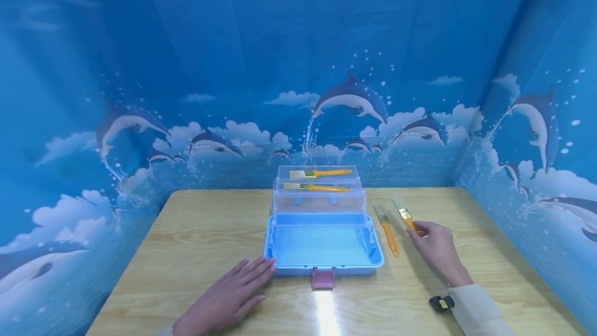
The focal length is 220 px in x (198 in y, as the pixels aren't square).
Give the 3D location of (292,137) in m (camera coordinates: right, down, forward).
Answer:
(-0.020, -0.096, 0.626)

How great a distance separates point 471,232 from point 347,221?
342 millimetres

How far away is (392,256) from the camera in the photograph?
56.4cm

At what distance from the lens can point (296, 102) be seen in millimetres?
551

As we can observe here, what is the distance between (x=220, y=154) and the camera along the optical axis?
2.149 ft

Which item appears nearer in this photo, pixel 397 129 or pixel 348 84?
pixel 348 84

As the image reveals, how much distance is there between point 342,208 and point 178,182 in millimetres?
550

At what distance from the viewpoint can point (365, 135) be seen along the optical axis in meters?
0.616

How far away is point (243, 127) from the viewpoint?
1.961 feet

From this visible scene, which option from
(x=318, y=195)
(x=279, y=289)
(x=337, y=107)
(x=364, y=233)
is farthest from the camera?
(x=318, y=195)

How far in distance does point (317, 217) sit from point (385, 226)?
0.639ft

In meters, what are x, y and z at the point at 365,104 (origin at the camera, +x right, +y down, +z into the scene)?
(0.168, -0.176, 0.555)

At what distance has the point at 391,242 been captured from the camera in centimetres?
59.2

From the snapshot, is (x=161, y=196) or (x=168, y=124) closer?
(x=168, y=124)

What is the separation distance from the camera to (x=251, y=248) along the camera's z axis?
59.4 cm

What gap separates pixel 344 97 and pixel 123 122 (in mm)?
545

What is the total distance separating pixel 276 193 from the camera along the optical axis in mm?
588

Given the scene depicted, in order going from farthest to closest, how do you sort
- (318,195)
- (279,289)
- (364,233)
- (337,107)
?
(318,195) → (364,233) → (337,107) → (279,289)

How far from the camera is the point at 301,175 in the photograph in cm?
65.5

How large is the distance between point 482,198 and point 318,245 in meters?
0.533

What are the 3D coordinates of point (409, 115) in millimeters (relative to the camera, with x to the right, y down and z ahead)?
(286, -151, 573)

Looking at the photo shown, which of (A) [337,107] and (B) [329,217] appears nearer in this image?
(A) [337,107]

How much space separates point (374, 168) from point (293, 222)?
1.029ft
